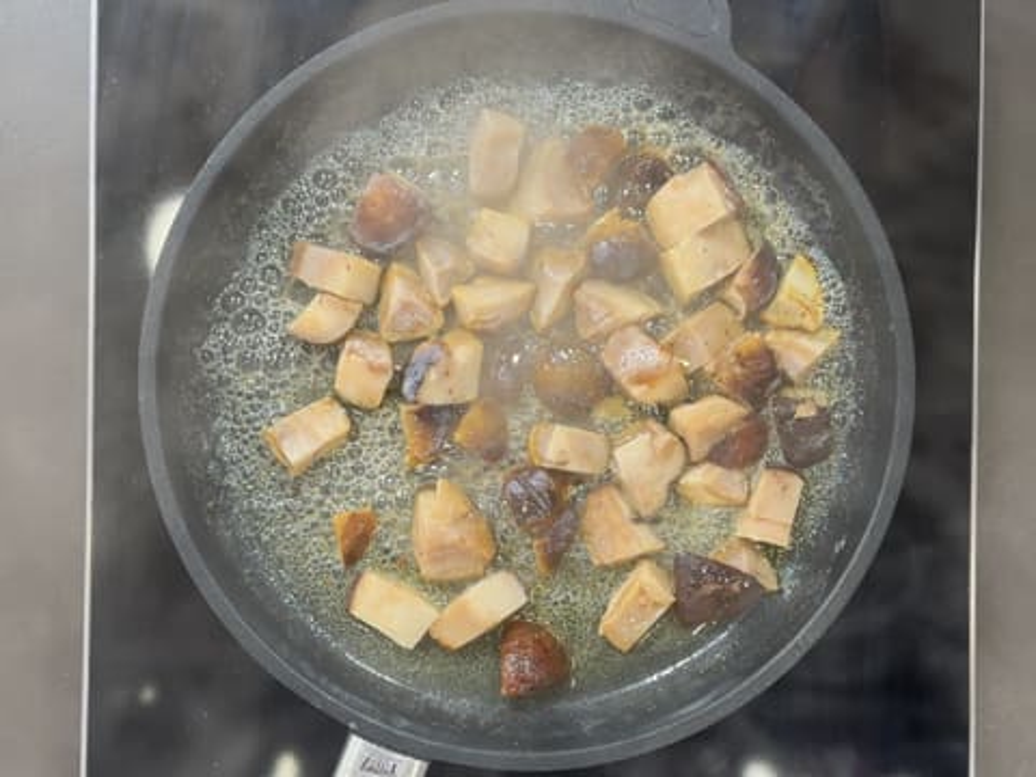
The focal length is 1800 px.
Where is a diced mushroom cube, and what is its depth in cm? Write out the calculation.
Location: (450, 534)
Edges: (437, 482), (465, 579)
Apparent span = sqrt((465 - 437)**2 + (579 - 482)**2) = 101 px
Actual span ~ 3.6 cm
Depth = focal length * actual span / apparent span = 1800 * 3.6 / 101 = 64.2 cm
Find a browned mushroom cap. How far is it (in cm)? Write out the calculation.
Location: (387, 212)
Edges: (365, 247), (409, 182)
Apparent span = sqrt((409 - 365)**2 + (247 - 182)**2) = 78 px
Actual span ~ 2.8 cm
Depth = focal length * actual span / apparent span = 1800 * 2.8 / 78 = 64.6 cm
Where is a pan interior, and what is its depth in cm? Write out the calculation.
Location: (281, 376)
Edges: (165, 434), (877, 344)
Apparent span = sqrt((877 - 165)**2 + (434 - 344)**2) = 718 px
Actual span ~ 26.3 cm
Depth = focal length * actual span / apparent span = 1800 * 26.3 / 718 = 65.9 cm
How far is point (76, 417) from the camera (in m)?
0.670
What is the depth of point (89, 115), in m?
0.661
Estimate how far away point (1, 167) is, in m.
0.667
